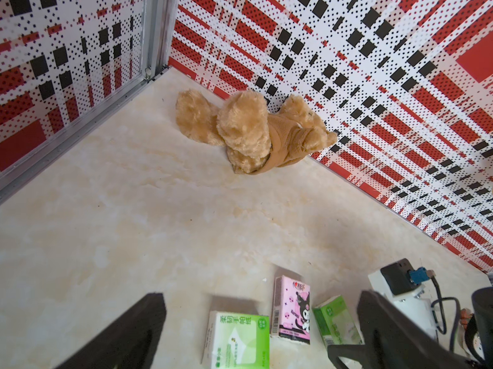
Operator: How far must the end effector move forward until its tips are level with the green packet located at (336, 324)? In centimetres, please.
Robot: 13.1
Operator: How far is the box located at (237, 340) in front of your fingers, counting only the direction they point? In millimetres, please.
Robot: 80
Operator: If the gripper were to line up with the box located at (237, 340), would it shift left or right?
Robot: left
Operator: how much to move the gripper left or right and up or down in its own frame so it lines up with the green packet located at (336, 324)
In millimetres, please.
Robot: right: 115, down: 235
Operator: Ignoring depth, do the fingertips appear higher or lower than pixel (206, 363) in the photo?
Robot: higher
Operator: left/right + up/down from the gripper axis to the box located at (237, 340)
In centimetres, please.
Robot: left: 2.6, down: 17.9
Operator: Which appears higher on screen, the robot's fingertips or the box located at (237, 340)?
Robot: the robot's fingertips
